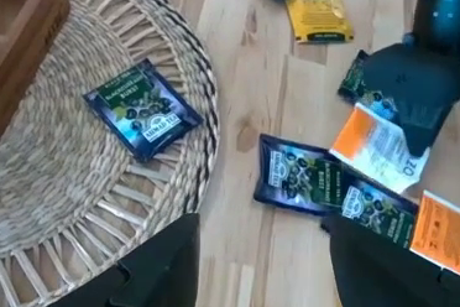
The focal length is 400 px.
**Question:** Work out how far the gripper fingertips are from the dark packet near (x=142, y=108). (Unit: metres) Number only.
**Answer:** 0.242

